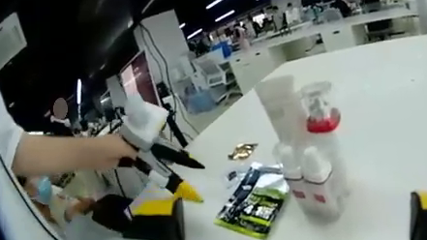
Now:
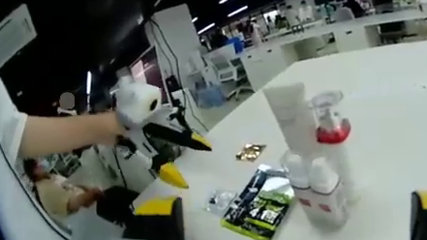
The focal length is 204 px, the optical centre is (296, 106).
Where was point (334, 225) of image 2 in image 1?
[329, 217]
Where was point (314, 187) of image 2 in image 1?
[307, 177]
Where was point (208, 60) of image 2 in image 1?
[197, 65]
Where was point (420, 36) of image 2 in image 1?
[408, 33]
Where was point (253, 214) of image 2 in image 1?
[247, 211]
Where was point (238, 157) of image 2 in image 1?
[230, 157]
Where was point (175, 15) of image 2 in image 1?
[163, 21]
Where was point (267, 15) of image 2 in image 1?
[255, 19]
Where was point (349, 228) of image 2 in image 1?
[344, 219]
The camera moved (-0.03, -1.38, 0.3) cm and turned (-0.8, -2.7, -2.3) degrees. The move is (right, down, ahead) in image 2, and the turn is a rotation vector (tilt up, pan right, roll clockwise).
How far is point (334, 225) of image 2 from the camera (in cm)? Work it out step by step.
In image 1: (329, 217)
Lens distortion: too large to triangulate
Depth ≈ 24.0 cm
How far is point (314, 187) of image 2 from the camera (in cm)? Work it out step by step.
In image 1: (307, 177)
Lens distortion: too large to triangulate
Depth ≈ 21.3 cm
